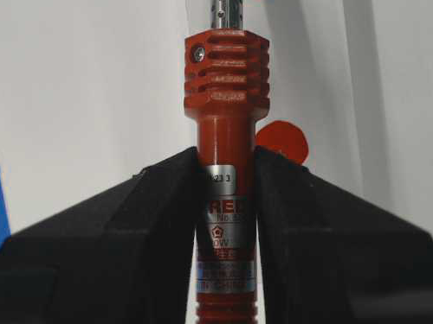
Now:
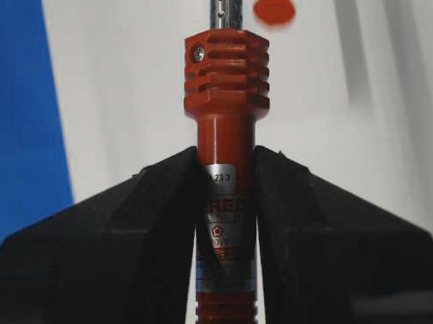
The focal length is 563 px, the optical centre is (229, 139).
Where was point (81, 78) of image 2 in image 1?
[40, 201]
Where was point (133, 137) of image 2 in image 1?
hidden
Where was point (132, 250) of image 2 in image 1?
on the gripper
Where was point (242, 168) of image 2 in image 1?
moved
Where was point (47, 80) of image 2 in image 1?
out of view
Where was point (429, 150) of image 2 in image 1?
out of view
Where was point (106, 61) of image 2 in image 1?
[69, 182]
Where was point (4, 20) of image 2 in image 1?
out of view
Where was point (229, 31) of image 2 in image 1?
moved
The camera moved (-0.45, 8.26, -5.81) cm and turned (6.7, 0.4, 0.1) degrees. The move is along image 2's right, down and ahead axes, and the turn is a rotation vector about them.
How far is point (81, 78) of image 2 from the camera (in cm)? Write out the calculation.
Same point in image 1: (40, 201)
Lens distortion: small
Without the rotation = (40, 201) rotated by (-6.7, -0.4, -0.1) degrees = (32, 269)
Parallax in y = 269 - 78 = 191 px
Pixels from centre = 269 - 139 = 130 px
Depth = (focal length · move down - pixels from centre · move ahead) / parallax = (563 · 8.26 - 130 · (-5.81)) / 191 = (4650.38 - (-755.3)) / 191 = 5405.68 / 191 = 28.3 cm
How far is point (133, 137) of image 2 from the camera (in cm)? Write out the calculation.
Same point in image 1: hidden, so can't triangulate
Depth by eye ≈ 27.9 cm
